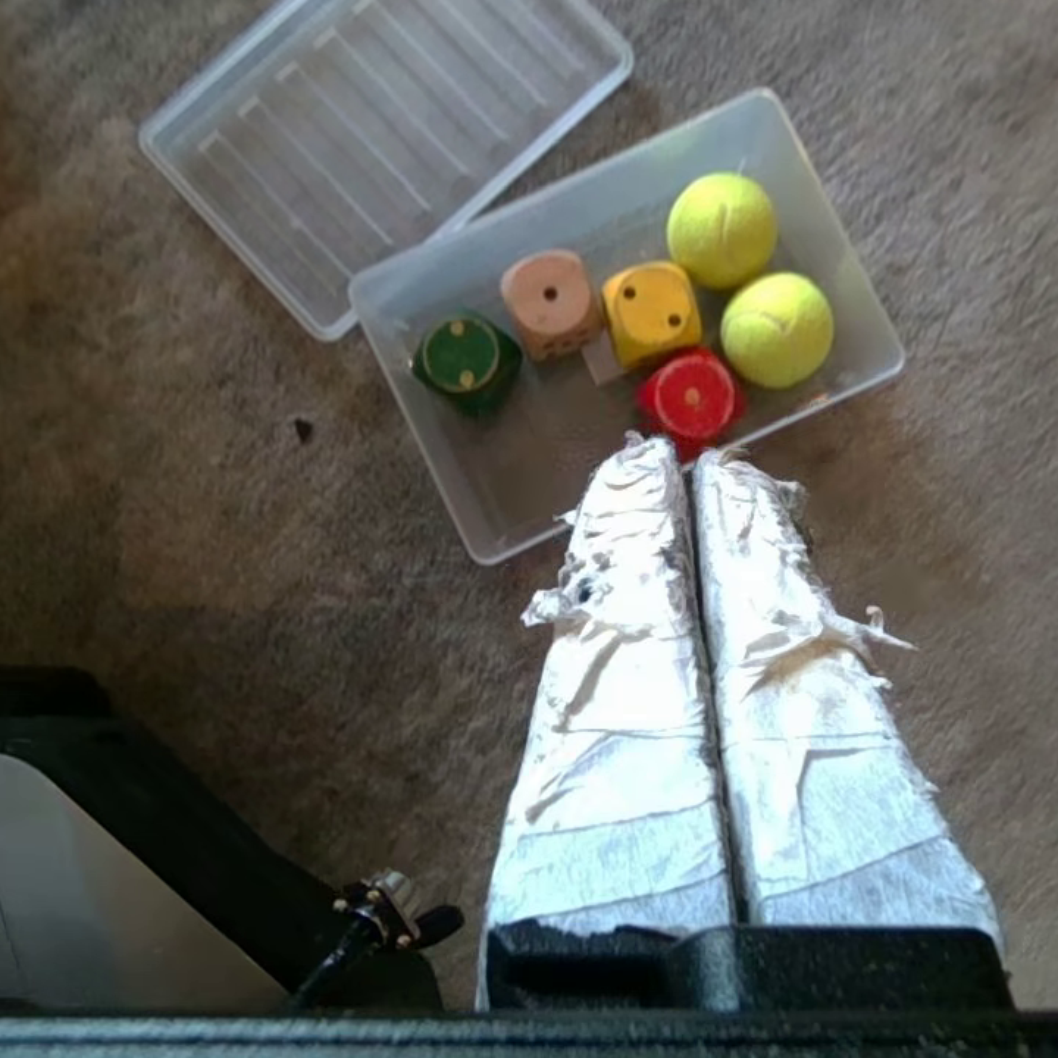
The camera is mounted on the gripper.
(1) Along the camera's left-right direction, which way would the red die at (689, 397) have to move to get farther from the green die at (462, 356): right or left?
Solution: right
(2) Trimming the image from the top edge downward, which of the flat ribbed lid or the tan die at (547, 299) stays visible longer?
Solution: the tan die
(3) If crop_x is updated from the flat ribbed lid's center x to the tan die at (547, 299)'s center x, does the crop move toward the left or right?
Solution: right
